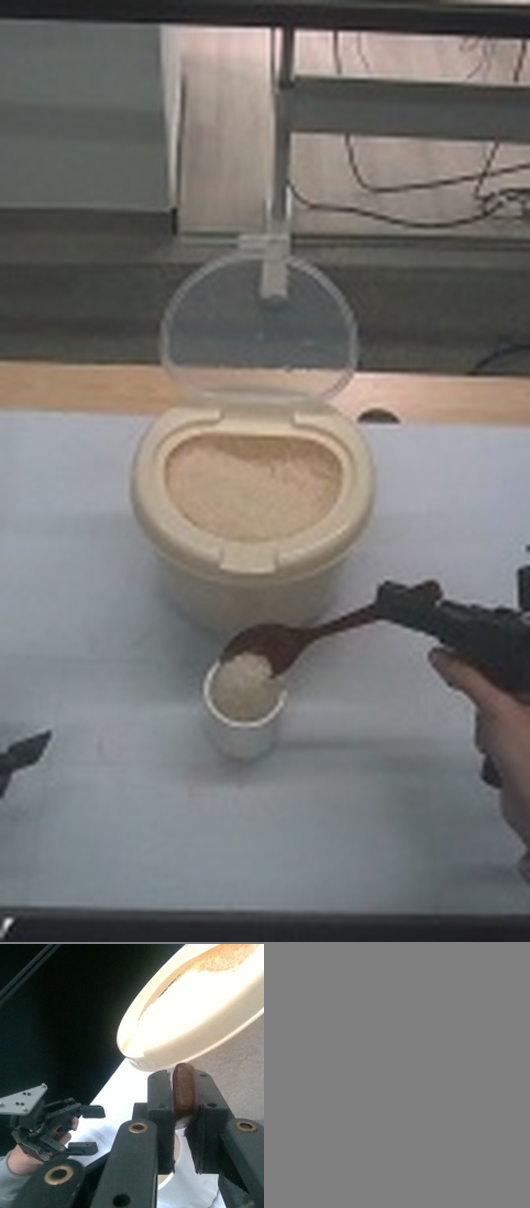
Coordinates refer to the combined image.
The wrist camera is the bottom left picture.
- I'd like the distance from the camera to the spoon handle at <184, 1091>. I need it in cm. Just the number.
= 9
